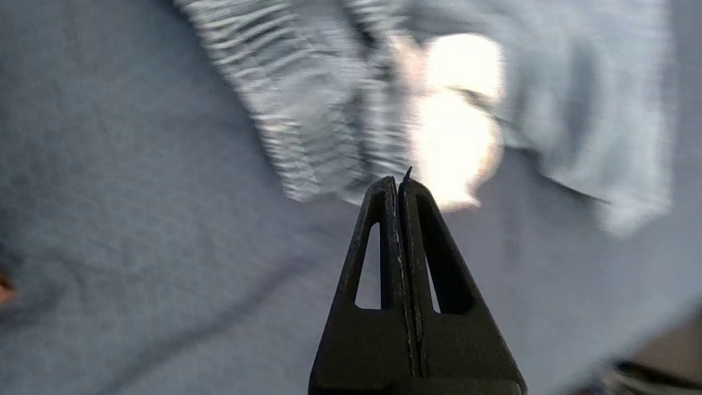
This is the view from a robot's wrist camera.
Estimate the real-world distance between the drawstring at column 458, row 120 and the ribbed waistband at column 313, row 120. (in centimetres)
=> 7.8cm
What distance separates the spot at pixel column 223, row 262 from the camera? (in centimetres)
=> 20.0cm
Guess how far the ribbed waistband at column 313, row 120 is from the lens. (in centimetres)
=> 19.9cm
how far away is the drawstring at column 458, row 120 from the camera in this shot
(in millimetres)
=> 212mm
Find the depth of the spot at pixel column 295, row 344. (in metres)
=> 0.220m
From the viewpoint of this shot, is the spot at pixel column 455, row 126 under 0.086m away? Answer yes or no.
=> no
